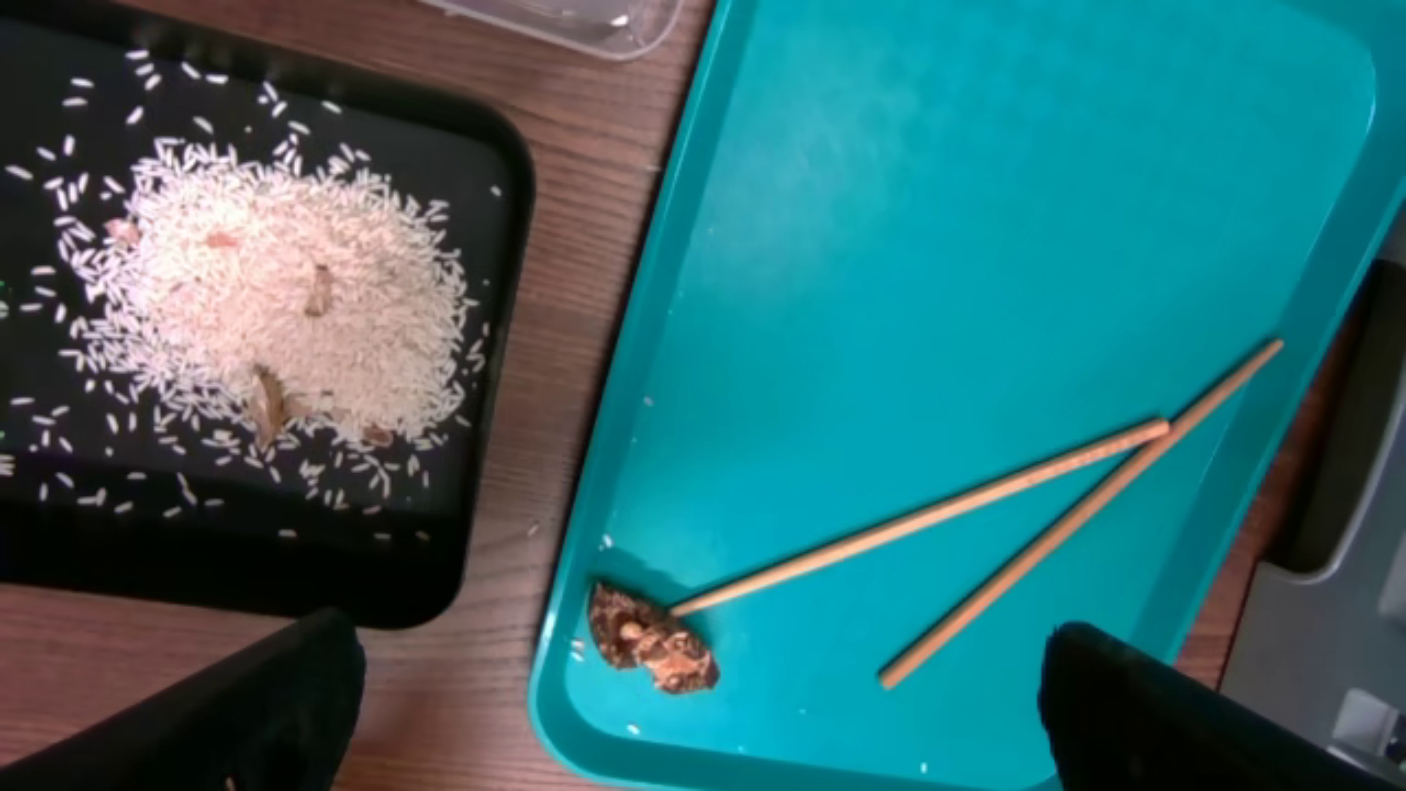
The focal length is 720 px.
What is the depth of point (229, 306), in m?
0.25
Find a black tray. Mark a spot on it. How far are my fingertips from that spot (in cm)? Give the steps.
Where the fingertips would meet: at (697, 649), depth ≈ 9.5 cm
Black tray: at (363, 563), depth ≈ 28.4 cm
Forward = object depth − fingertip depth = 28.4 − 9.5 = 18.9 cm
Right of the fingertips ≈ -13.5 cm
Down from the fingertips ≈ 3.3 cm
Distance = √(forward² + right² + down²) = √(18.9² + (-13.5)² + 3.3²) = 23.5 cm
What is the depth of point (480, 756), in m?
0.32
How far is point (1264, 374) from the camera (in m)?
0.33
